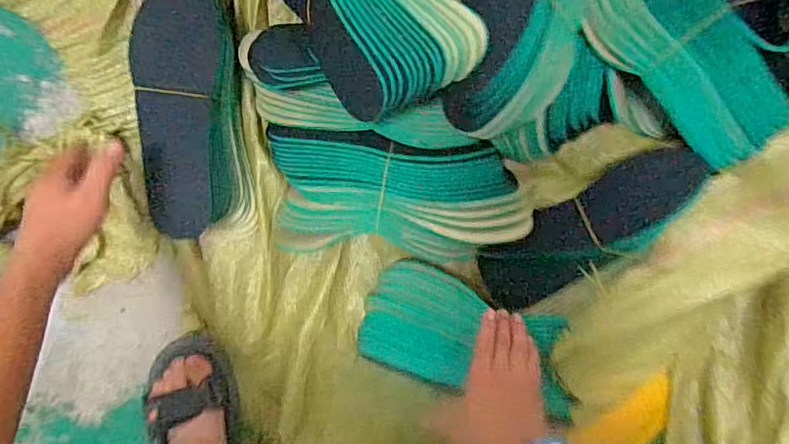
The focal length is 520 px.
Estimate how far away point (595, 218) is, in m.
0.610
